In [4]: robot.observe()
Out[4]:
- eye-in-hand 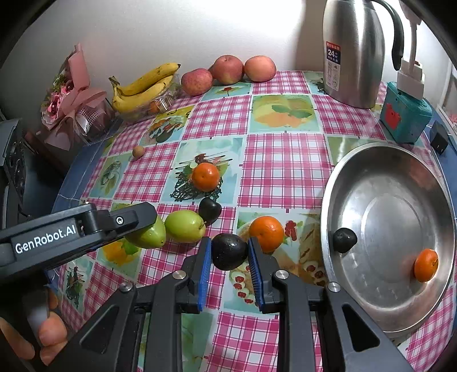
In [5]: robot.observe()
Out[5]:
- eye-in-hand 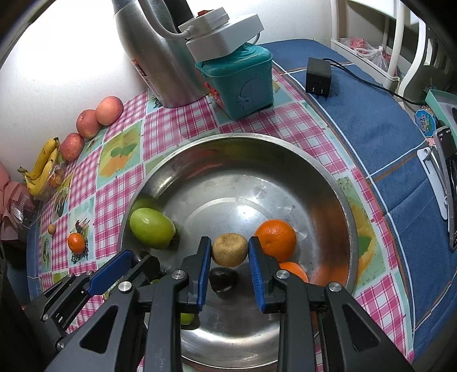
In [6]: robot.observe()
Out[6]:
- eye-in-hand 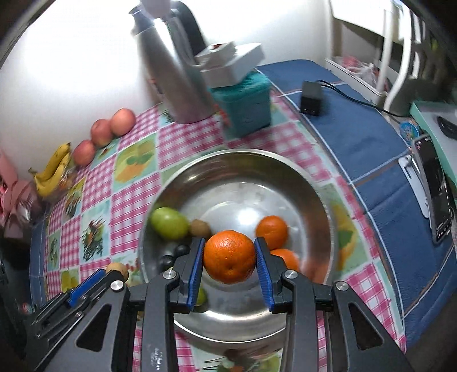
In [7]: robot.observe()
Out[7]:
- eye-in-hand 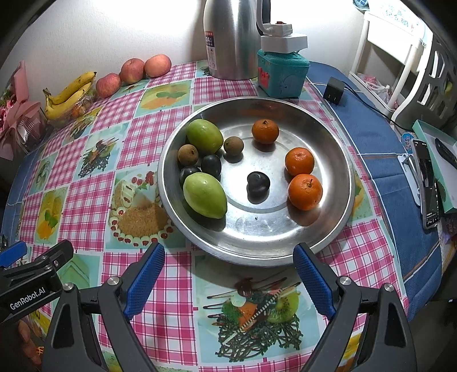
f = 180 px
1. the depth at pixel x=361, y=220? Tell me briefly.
I'd estimate 17.8 centimetres.
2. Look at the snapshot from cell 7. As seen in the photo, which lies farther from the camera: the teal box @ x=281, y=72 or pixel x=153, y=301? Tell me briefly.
The teal box @ x=281, y=72 is the more distant one.
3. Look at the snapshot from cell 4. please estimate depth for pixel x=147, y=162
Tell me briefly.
Depth: 31.2 centimetres.
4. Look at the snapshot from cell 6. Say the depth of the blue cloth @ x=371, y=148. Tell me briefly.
20.8 centimetres from the camera.
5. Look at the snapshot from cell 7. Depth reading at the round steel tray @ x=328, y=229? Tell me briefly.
Estimated at 15.2 centimetres.
